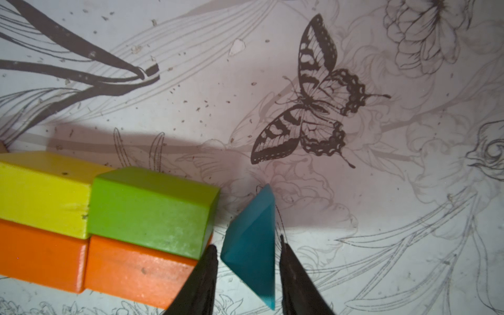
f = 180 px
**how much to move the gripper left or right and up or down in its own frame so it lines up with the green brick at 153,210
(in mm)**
Shift 49 millimeters left and 24 millimeters up.

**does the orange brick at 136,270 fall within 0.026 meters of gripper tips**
no

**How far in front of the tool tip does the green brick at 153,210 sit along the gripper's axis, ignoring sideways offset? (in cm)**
About 0.5 centimeters, forward only.

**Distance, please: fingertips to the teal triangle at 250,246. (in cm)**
Roughly 1.0 centimeters.

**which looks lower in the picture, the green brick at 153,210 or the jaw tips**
The jaw tips are lower in the picture.

